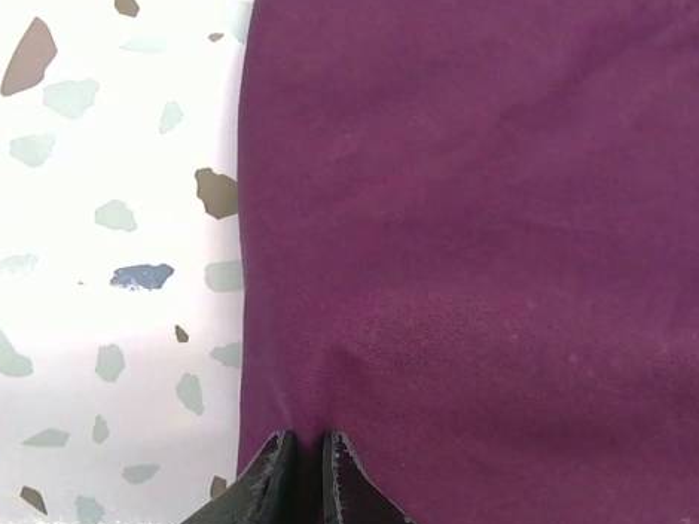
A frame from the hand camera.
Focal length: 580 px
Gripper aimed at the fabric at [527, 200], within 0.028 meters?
No.

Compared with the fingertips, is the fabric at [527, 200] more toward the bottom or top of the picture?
Top.

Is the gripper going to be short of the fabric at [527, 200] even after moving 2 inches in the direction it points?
Yes.

